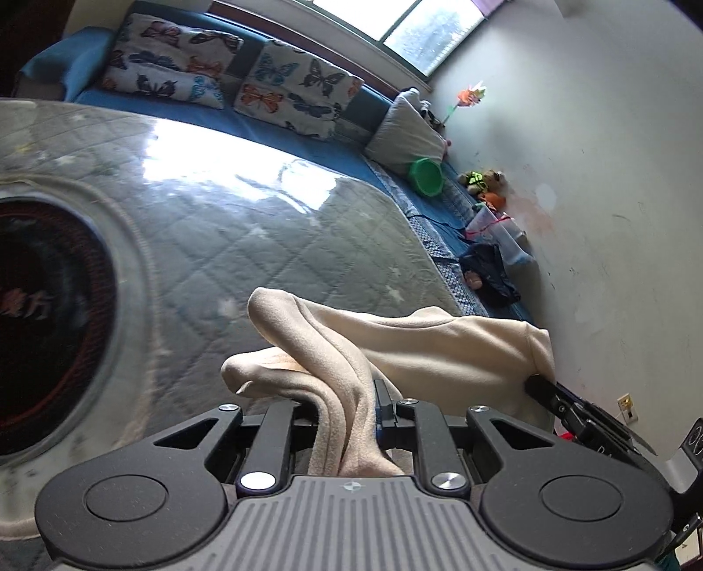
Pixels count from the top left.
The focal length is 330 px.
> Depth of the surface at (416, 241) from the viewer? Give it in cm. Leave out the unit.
59.2
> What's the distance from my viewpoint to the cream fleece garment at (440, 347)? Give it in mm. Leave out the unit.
229
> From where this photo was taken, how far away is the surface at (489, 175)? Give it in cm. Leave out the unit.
200.0
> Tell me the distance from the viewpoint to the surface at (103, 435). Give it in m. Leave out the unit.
0.146
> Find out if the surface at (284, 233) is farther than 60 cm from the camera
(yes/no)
No
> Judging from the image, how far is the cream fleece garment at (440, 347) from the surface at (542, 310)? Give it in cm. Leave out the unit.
191.4
